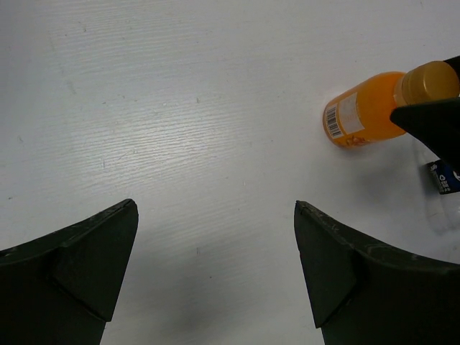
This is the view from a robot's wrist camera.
**Question:** Estimate how far the blue label seen at <446, 177> sits to the left or right of the gripper tips.
**Answer:** Right 26.2 centimetres

**Question:** The gripper must shift which way to line up with the small orange plastic bottle seen at <356, 115>, left or right?
**Answer:** Right

**Question:** How much more forward travel do the fingers need to be level with the blue label seen at <446, 177>?
**Answer:** 12.3 centimetres

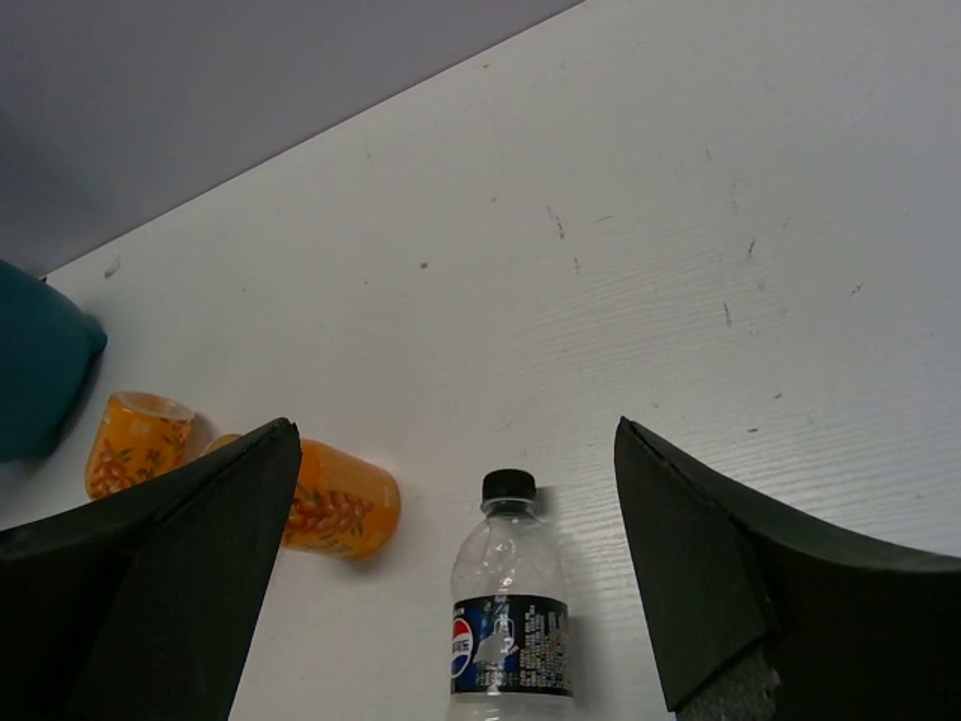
**Question:** Estimate how far the orange bottle seen at <346, 511> sits to the left or right of the gripper tips.
**Answer:** Left 7.2 centimetres

**Question:** How much more forward travel do the fingers need to be level with the orange bottle seen at <346, 511>?
**Answer:** 6.8 centimetres

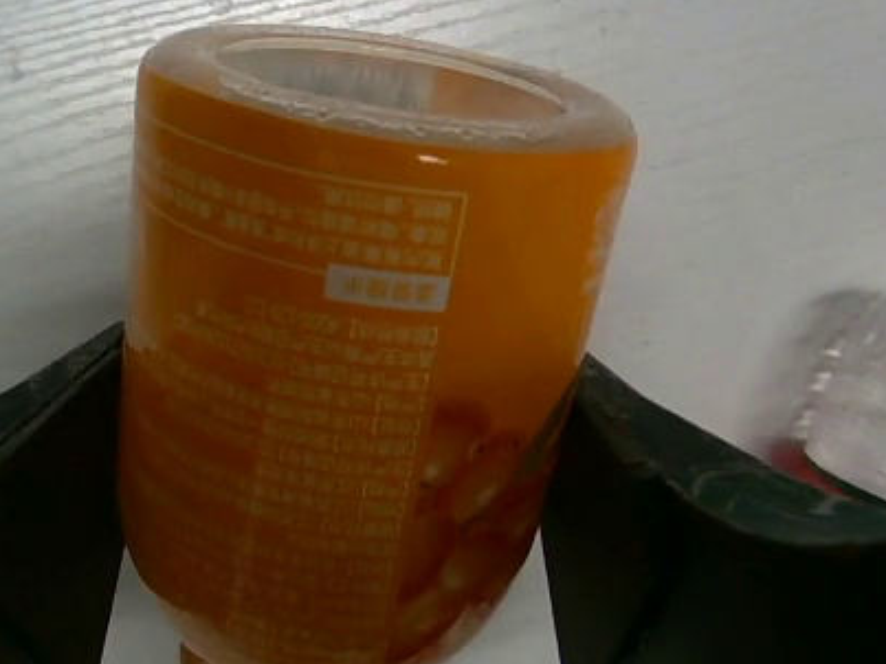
**Question:** Estimate how far the orange bottle seen at <377, 218> sits to the left or right of the gripper tips.
**Answer:** Right 0.6 centimetres

